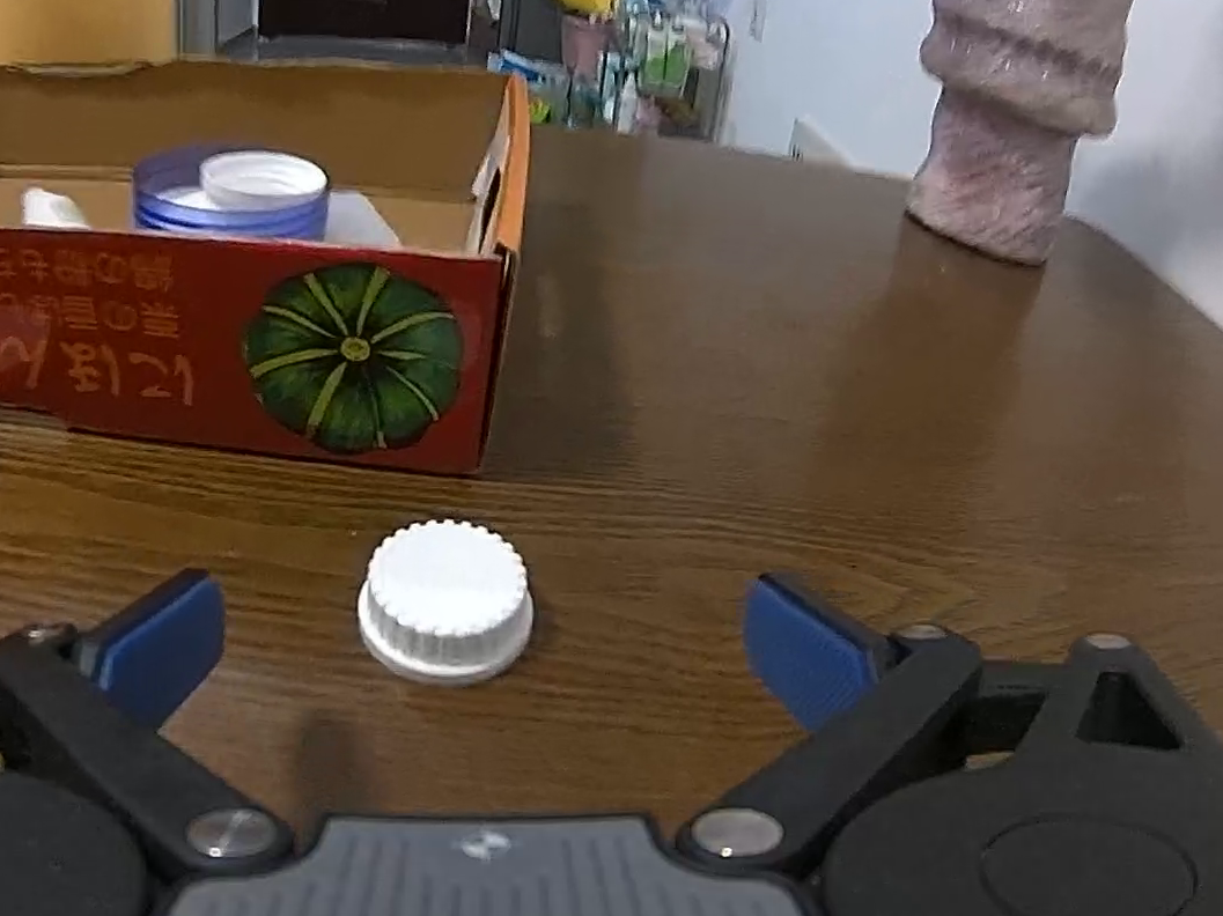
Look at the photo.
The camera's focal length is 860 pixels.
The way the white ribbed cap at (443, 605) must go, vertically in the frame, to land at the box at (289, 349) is up.
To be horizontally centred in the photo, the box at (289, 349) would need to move right.
